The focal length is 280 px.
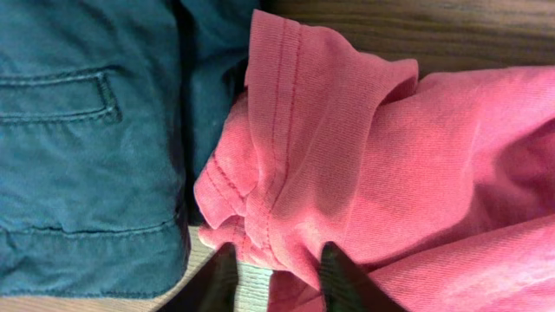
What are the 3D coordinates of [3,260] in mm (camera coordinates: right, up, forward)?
(-127, -48, 128)

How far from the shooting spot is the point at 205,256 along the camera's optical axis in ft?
0.62

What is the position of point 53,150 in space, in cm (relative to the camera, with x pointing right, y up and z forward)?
(-7.7, 0.2, 9.5)

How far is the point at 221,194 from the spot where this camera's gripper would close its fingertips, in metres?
0.04

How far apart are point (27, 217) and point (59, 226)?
0.041 feet

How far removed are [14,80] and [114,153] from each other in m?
0.03

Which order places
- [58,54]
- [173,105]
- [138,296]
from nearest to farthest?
1. [58,54]
2. [173,105]
3. [138,296]

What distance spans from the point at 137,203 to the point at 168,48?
5.9 centimetres

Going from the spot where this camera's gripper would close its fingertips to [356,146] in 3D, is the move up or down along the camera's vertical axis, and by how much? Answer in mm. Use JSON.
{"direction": "up", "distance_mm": 37}

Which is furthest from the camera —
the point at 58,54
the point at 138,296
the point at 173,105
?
the point at 138,296

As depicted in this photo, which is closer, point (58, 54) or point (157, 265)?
point (58, 54)

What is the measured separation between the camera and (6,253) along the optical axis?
127mm

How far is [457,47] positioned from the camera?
12.8 cm

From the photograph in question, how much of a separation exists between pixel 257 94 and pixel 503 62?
114mm

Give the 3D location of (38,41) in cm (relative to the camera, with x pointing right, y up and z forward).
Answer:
(-6.8, 3.3, 7.9)

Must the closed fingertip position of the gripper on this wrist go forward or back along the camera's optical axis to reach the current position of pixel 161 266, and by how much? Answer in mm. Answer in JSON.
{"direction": "forward", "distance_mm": 30}

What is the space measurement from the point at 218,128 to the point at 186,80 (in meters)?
0.02

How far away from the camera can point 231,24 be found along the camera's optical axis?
4.42 inches

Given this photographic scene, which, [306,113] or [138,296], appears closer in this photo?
[306,113]

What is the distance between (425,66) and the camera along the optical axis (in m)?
0.13

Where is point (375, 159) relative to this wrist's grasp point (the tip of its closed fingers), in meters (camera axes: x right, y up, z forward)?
(0.035, 0.032, 0.005)

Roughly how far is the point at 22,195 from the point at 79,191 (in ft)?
0.08

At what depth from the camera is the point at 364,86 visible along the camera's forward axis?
9.6 cm

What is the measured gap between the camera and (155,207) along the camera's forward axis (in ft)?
0.37

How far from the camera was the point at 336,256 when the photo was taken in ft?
0.26

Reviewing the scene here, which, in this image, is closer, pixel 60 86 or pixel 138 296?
pixel 60 86

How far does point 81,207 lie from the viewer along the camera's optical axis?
0.11 metres
